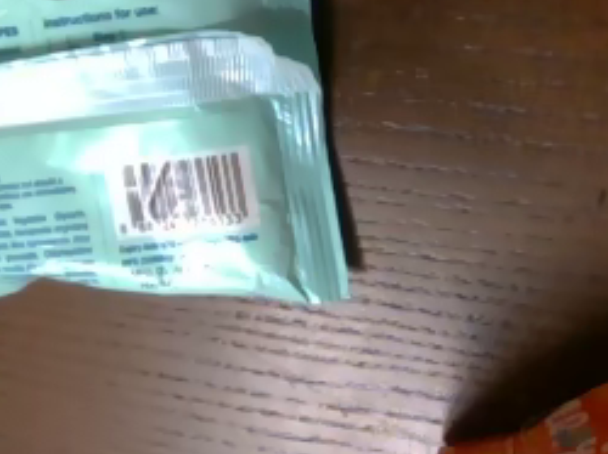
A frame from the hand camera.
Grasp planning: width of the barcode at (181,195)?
15 millimetres

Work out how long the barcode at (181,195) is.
28 millimetres

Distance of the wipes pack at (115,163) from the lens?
153 millimetres

